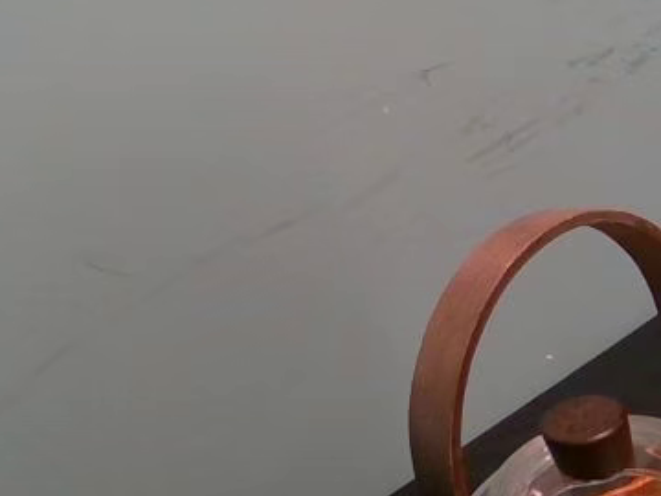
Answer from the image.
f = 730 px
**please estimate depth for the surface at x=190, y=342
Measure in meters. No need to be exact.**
0.40 m

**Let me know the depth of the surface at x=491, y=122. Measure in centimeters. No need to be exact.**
42 cm

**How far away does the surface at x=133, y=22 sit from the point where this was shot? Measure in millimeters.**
360 mm

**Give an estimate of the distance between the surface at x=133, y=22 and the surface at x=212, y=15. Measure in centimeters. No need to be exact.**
4 cm

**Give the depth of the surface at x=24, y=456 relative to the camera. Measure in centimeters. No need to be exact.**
38 cm

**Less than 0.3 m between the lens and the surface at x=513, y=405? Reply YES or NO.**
NO

